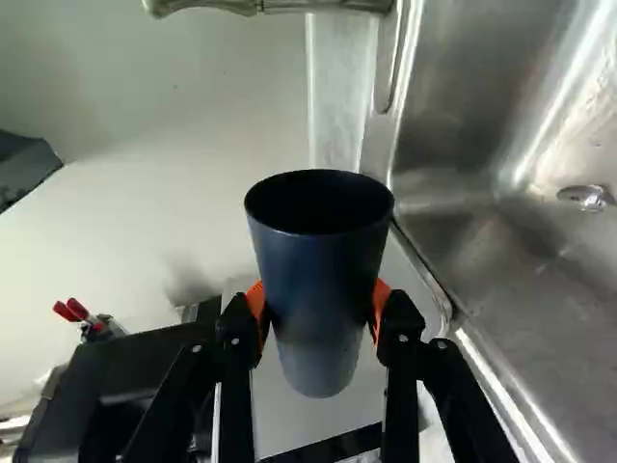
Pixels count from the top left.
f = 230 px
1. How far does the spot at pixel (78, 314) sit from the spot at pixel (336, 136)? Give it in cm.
63.4
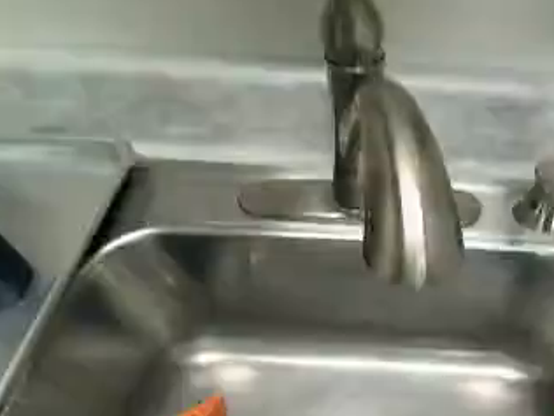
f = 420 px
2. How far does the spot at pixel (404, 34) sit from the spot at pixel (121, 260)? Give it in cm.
36.3
